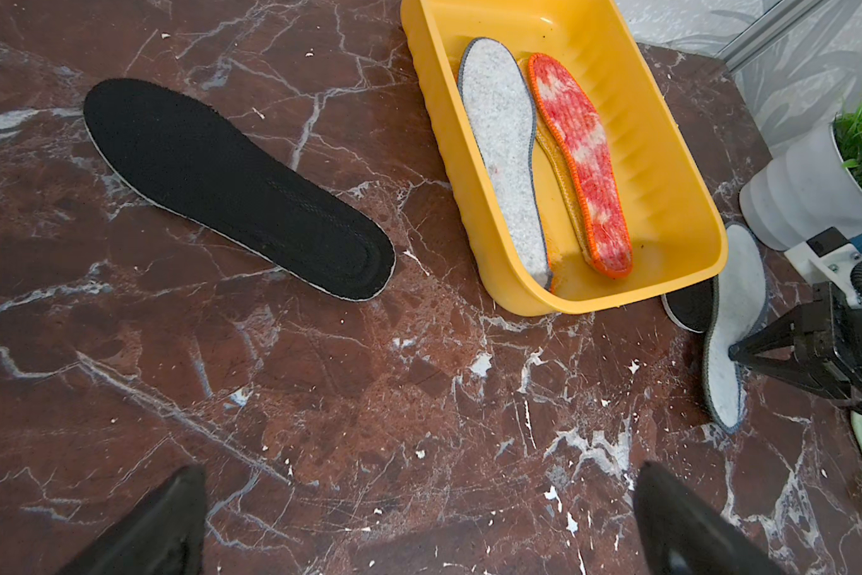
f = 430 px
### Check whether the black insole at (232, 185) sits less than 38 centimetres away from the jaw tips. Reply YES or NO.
YES.

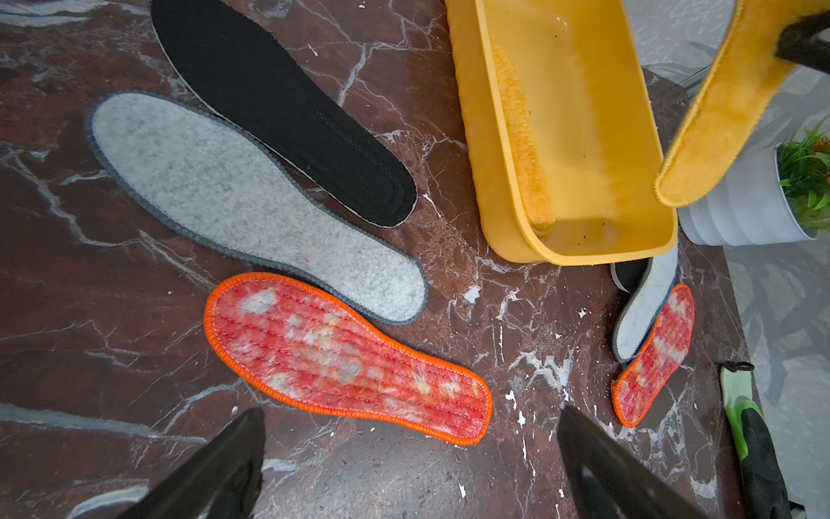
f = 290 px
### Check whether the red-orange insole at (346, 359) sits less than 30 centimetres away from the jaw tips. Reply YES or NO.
YES.

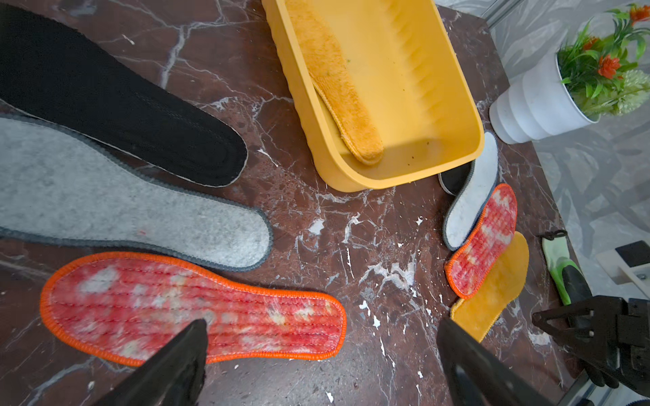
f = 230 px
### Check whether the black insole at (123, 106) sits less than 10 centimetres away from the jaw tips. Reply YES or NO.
NO.

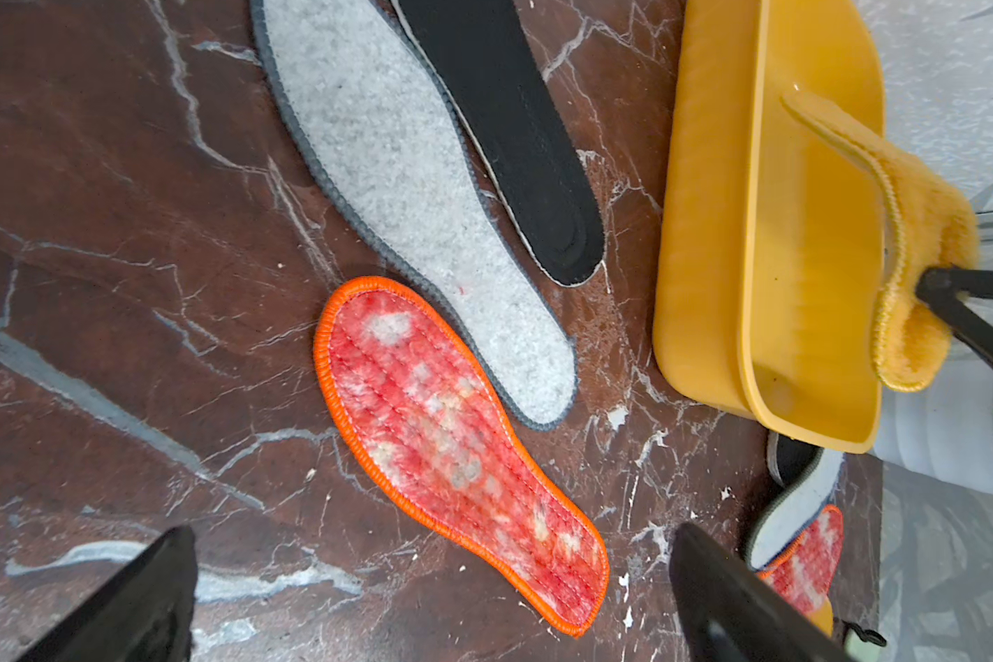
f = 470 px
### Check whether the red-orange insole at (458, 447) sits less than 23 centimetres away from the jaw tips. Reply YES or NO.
YES.

